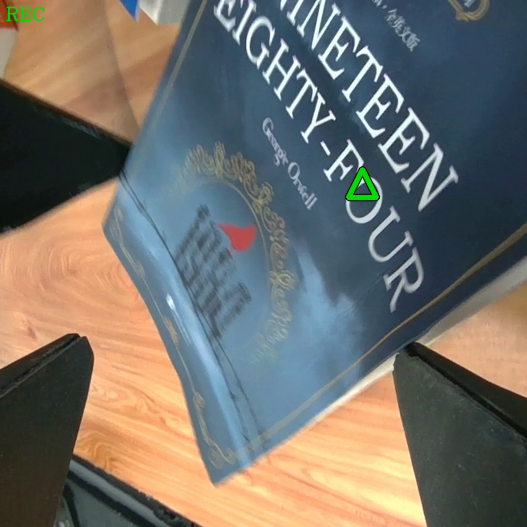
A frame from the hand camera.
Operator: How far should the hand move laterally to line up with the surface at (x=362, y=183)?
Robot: right by 3.5 cm
